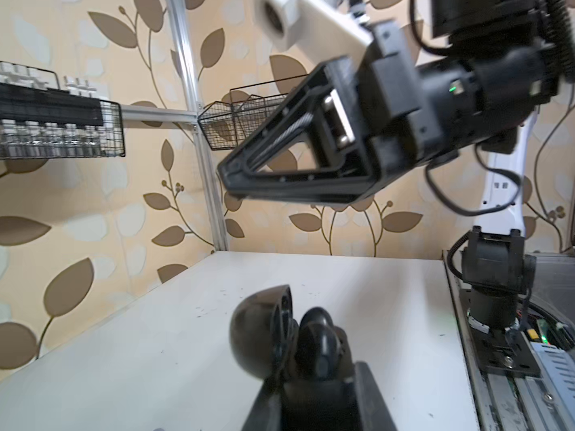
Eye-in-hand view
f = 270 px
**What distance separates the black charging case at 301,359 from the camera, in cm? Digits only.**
7.9

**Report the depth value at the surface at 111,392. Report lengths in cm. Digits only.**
42.1

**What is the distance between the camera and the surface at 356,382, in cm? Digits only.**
7.2

